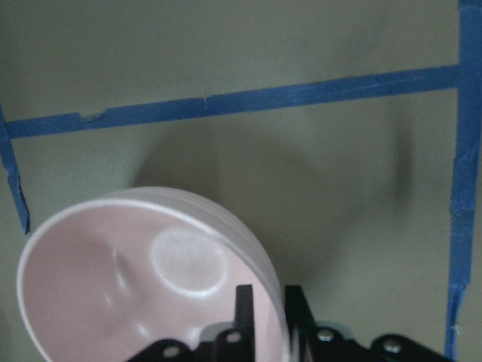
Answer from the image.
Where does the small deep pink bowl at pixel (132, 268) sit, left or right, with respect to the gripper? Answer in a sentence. Relative to the gripper, the small deep pink bowl is on the left.
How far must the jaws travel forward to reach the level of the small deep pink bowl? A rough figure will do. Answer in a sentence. The approach depth from the fingertips to the small deep pink bowl is about 0.03 m.
